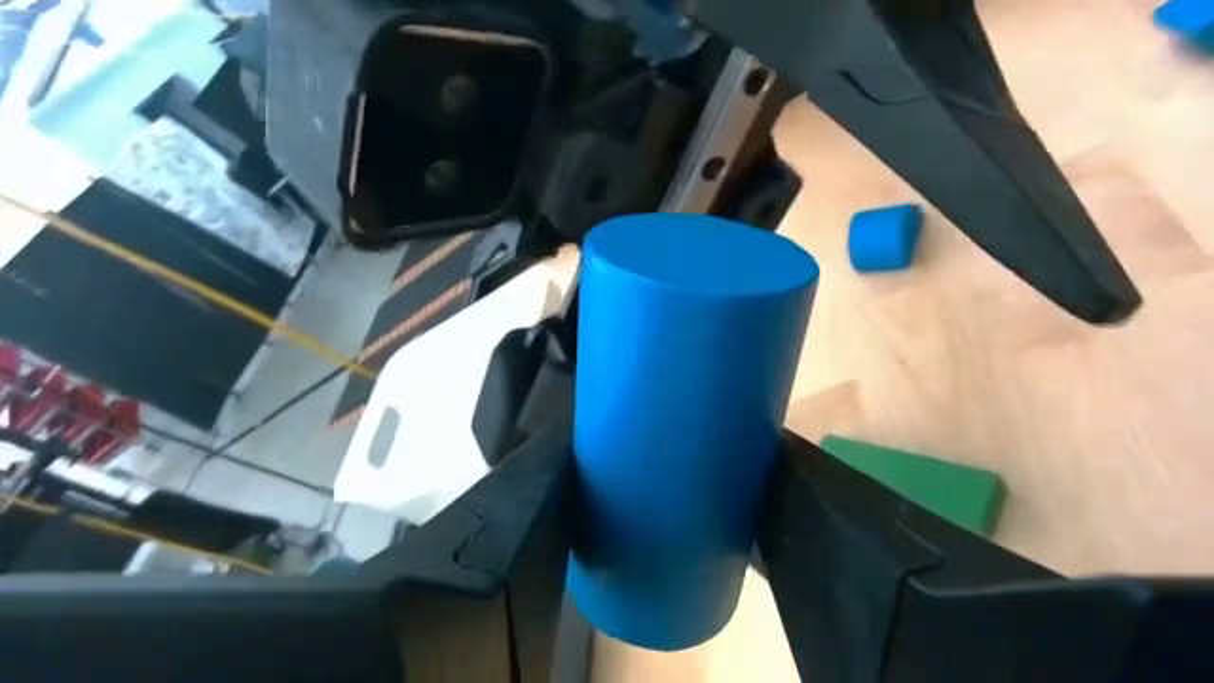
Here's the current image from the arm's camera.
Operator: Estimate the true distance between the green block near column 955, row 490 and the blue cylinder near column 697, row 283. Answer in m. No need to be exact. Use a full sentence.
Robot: A straight line from the green block near column 955, row 490 to the blue cylinder near column 697, row 283 would be 0.21 metres long.
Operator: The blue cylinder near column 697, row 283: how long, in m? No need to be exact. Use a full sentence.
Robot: The physical length of the blue cylinder near column 697, row 283 comes to roughly 0.07 metres.
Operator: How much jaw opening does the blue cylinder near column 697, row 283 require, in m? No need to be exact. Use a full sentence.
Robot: From the image, the width of the blue cylinder near column 697, row 283 is estimated at 0.03 metres.
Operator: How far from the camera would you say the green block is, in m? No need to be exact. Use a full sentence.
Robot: Looking through the camera, the green block is about 0.23 metres away.
